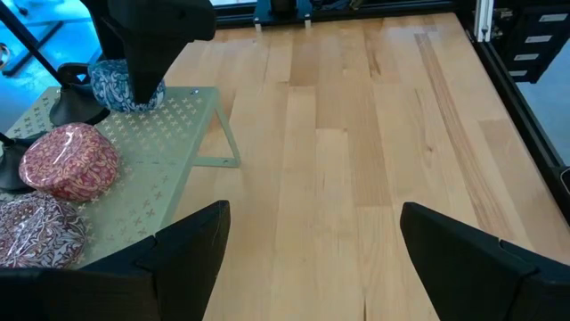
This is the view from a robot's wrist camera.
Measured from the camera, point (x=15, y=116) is 192.8 cm away.
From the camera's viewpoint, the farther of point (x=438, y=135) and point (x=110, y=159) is point (x=438, y=135).
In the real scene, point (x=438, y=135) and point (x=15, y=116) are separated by 256.9 cm, point to point.
